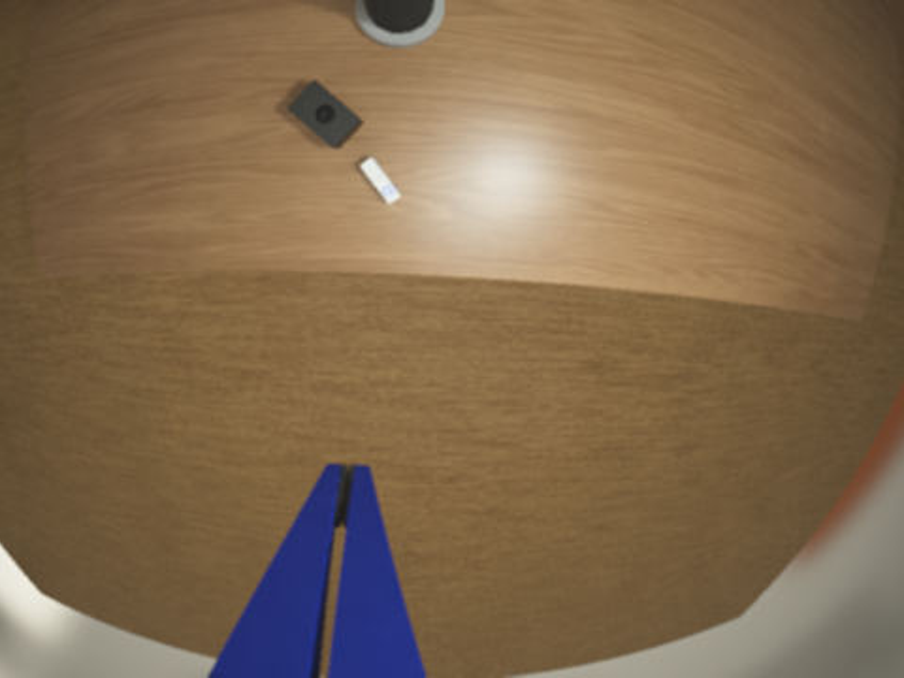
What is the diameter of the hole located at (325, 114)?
1.9 centimeters.
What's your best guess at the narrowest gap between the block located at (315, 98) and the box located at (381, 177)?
3.0 centimeters.
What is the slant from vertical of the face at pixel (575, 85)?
90°.
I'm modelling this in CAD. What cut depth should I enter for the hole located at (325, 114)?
2.3 centimeters.
